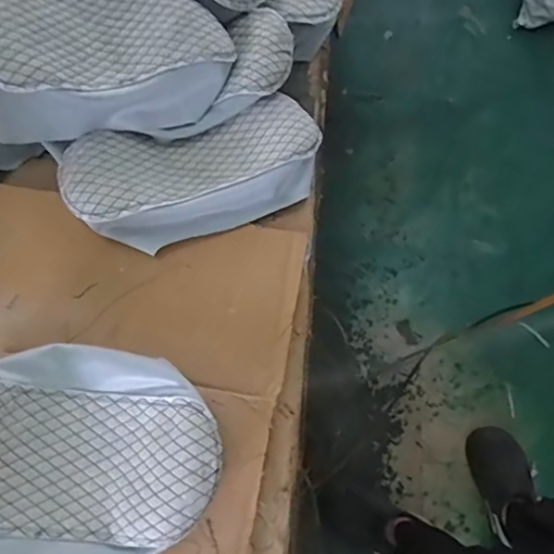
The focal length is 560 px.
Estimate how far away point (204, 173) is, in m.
0.67
